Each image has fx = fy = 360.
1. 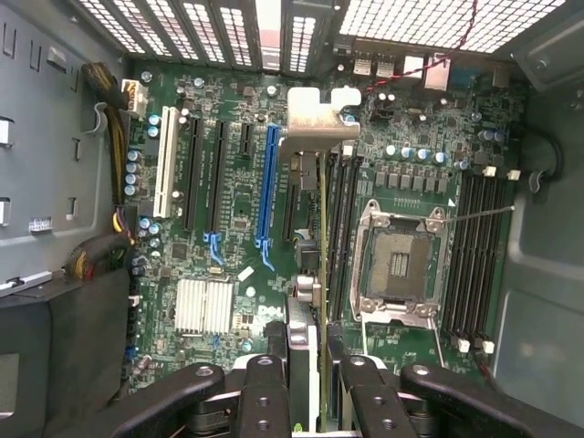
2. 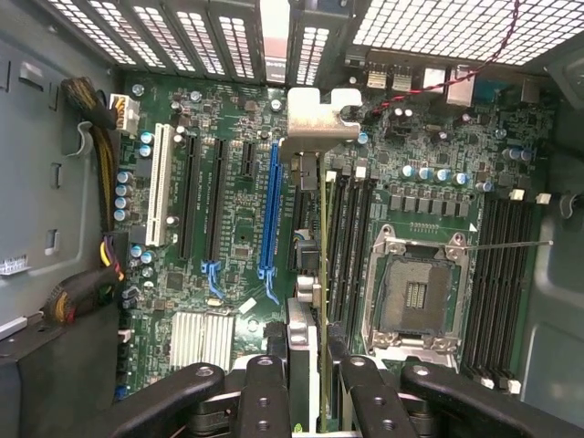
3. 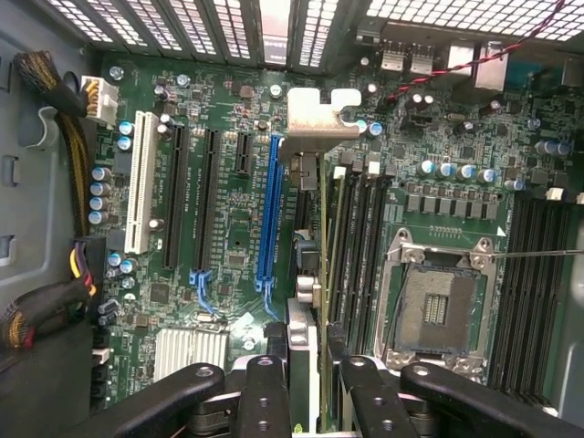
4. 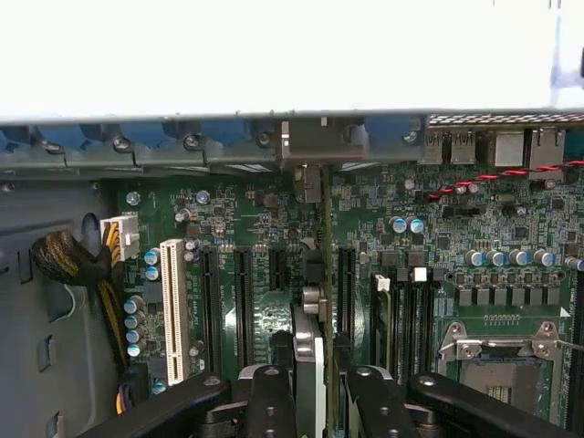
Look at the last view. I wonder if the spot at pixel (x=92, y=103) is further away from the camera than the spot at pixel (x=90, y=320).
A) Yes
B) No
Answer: B) No
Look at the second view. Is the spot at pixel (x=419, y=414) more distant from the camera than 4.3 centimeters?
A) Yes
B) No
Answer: A) Yes
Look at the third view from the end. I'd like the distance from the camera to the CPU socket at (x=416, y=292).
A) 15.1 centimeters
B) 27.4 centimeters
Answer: B) 27.4 centimeters
